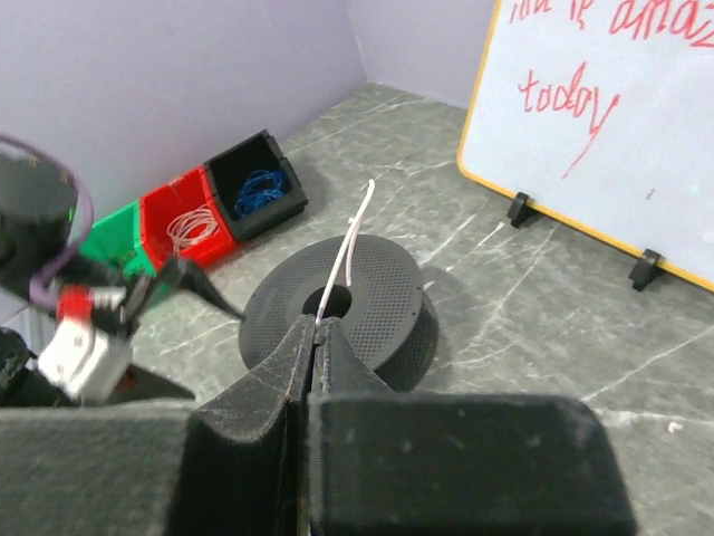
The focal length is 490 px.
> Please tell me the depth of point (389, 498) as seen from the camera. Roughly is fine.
roughly 3 centimetres
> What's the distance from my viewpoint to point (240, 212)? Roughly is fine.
roughly 78 centimetres
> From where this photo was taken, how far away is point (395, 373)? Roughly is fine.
roughly 46 centimetres
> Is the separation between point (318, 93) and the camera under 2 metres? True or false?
true
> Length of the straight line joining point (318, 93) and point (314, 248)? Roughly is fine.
roughly 51 centimetres
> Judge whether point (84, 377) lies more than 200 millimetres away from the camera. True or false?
true
